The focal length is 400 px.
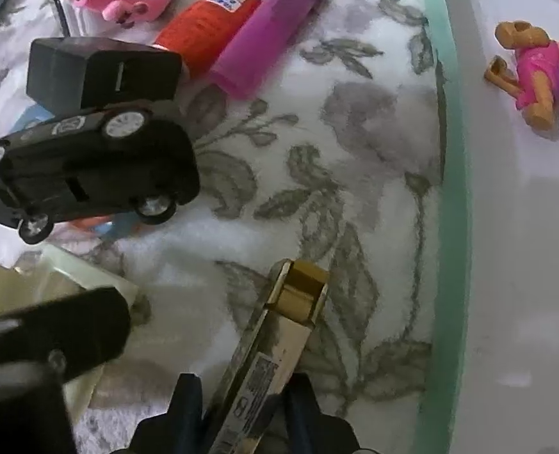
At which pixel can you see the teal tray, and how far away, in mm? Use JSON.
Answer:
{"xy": [452, 150], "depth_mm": 126}

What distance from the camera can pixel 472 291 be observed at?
0.127 m

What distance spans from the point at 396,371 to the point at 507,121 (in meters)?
0.116

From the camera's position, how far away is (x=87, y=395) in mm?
107

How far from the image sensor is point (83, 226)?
0.434 ft

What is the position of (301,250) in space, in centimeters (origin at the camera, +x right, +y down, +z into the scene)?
(0.8, 0.8, 13.4)

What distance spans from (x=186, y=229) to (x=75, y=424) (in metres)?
0.083

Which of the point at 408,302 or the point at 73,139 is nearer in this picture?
the point at 73,139

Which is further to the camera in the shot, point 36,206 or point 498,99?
point 498,99

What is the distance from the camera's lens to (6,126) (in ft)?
0.506

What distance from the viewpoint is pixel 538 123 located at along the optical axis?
130mm

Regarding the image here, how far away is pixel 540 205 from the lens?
0.136m

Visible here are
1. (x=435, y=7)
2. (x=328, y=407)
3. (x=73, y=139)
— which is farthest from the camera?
(x=435, y=7)

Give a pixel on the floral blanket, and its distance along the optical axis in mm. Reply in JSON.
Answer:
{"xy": [330, 151], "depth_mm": 145}

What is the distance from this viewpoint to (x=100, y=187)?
3.97 inches

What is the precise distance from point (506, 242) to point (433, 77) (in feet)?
0.251

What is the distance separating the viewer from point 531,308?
4.91 inches

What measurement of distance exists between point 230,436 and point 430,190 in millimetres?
110

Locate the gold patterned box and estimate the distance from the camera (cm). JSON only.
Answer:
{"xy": [266, 382], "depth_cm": 10.5}

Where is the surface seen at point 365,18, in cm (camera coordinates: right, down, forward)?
(4.3, -10.0, 16.7)
